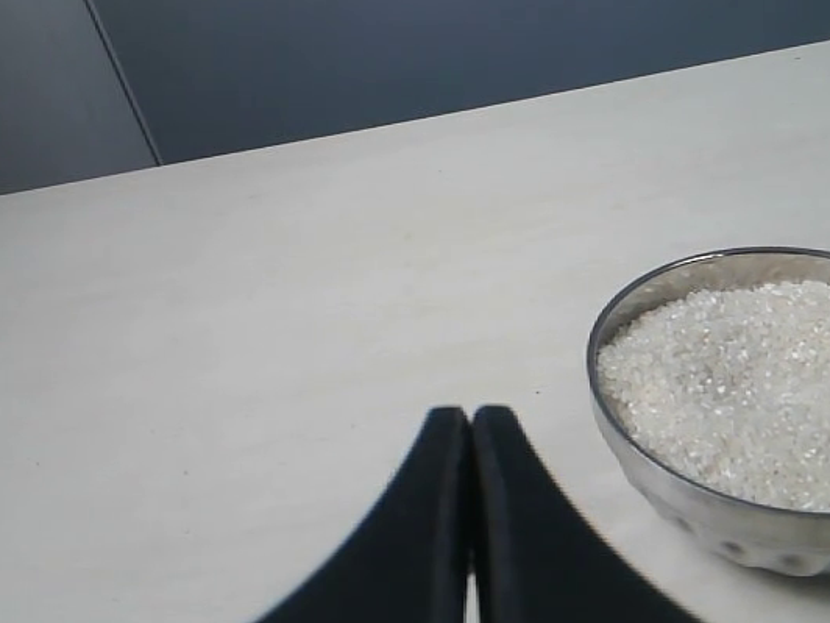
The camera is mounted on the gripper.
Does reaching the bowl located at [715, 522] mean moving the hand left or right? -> right
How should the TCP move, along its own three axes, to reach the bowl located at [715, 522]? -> Right by 7.7 cm / down by 8.8 cm / forward by 9.5 cm
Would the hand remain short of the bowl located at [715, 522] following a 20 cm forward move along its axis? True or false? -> False
